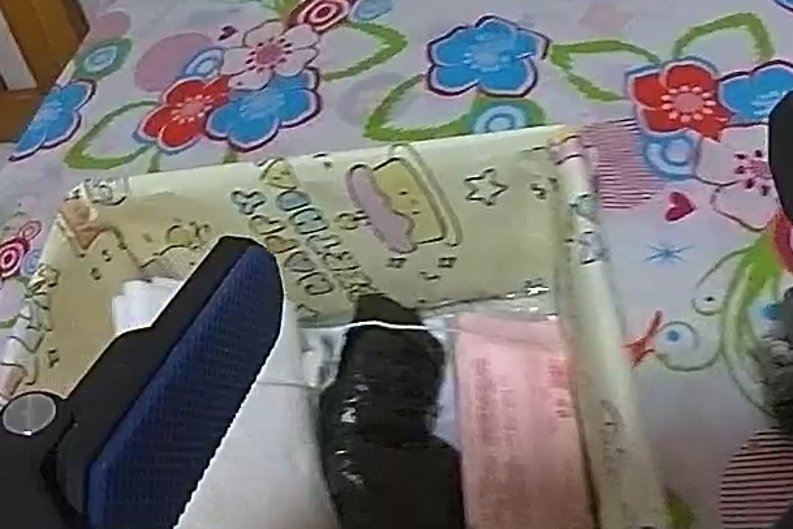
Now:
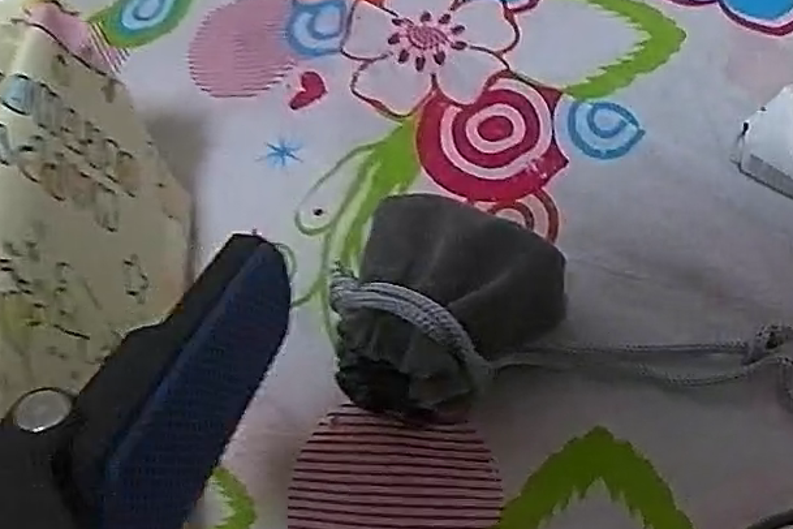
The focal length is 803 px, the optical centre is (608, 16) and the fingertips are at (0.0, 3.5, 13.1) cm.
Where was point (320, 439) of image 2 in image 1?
[742, 459]
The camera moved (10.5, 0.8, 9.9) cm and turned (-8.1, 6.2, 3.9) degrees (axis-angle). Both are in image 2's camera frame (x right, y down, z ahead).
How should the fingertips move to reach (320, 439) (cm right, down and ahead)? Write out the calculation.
In image 1: (742, 459)
Lens distortion: too large to triangulate
Depth ≈ 18.2 cm
Right of the camera ≈ -7.6 cm
Down from the camera ≈ 11.2 cm
Offset = (right, down, depth) - fingertips = (-7.6, 11.2, 18.2) - (0.0, 3.5, 13.1) = (-7.6, 7.7, 5.1) cm
Is that point where the fingertips would close? no
